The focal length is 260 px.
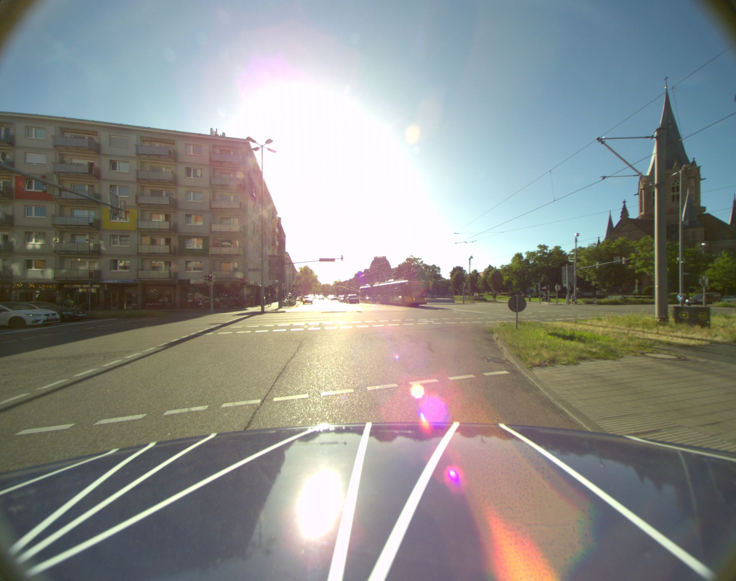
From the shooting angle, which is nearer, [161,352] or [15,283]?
[161,352]

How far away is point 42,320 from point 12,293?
28583 millimetres

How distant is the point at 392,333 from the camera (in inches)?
385

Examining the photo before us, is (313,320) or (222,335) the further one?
(313,320)

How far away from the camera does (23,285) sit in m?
27.2

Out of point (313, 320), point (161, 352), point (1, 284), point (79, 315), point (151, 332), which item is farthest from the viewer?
point (1, 284)

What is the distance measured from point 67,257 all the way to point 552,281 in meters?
101

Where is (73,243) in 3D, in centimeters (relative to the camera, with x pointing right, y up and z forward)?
(-3148, 528, 2749)

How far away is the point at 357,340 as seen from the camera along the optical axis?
879 centimetres

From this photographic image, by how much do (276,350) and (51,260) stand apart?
37.8 meters

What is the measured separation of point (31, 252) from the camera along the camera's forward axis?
27447 mm

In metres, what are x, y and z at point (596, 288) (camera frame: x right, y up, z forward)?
(61.66, 1.38, 70.16)

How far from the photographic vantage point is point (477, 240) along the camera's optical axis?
21.5 meters

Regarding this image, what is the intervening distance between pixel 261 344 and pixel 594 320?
47.5 feet

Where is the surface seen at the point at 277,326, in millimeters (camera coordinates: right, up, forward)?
(-4597, -1639, 12924)

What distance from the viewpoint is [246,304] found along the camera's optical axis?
30245 millimetres

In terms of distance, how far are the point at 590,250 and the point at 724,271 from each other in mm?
20591

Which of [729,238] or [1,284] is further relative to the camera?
[729,238]

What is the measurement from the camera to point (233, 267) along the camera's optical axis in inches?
1271

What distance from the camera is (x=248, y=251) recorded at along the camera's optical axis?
32383 mm

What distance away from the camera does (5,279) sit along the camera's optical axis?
26350mm

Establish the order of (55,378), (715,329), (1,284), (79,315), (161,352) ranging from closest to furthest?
(55,378), (161,352), (715,329), (79,315), (1,284)

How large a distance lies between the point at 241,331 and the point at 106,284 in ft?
97.6
